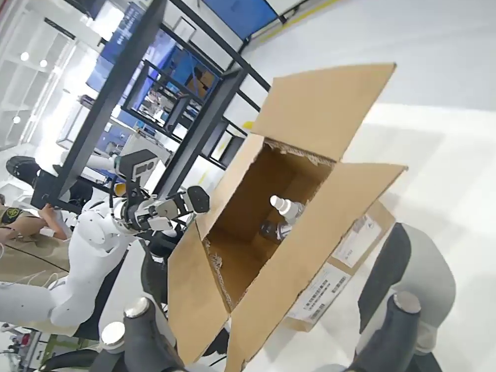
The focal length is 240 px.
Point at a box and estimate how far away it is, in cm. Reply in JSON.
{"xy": [225, 270], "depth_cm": 40.2}
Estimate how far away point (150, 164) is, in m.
0.445
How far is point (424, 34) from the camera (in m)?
1.361
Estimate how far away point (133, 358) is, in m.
0.065
